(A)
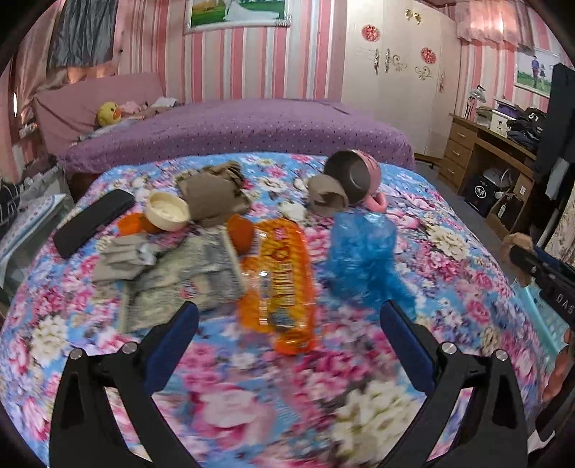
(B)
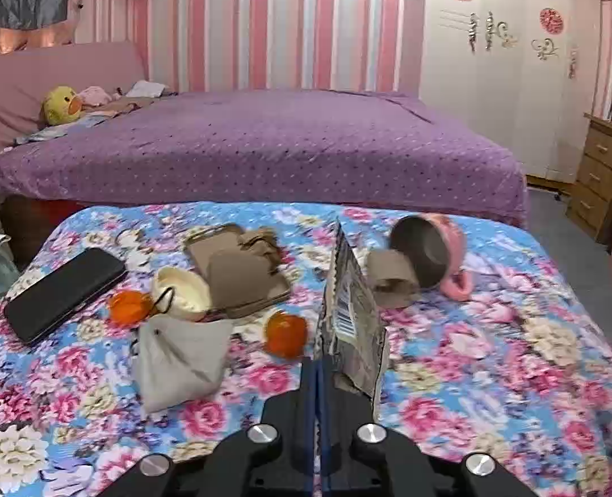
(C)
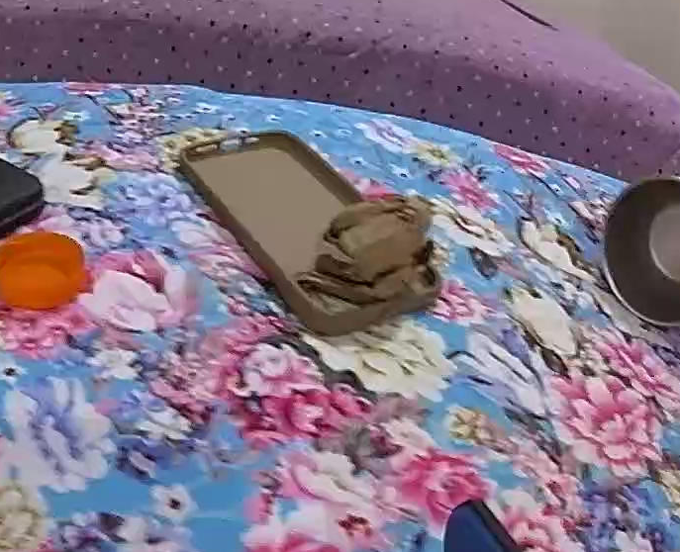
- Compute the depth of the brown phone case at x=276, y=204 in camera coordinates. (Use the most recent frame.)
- 31.0 cm.
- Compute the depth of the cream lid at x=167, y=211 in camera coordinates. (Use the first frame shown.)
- 24.4 cm.
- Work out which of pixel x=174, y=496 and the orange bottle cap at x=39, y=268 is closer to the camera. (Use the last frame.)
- Pixel x=174, y=496.
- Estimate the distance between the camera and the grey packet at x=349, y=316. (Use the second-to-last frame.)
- 14.0 cm.
